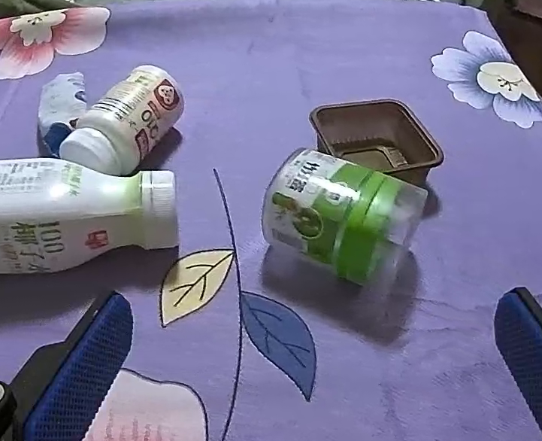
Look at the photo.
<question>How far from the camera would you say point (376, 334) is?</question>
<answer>Approximately 8.4 inches</answer>
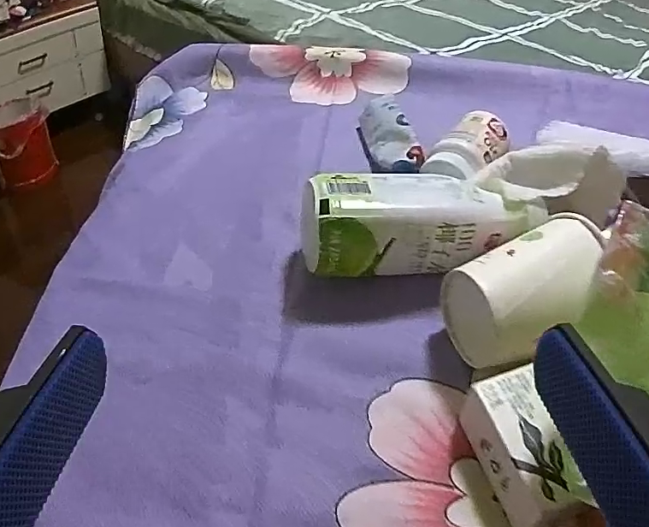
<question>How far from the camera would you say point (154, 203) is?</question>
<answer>Approximately 14.4 inches</answer>
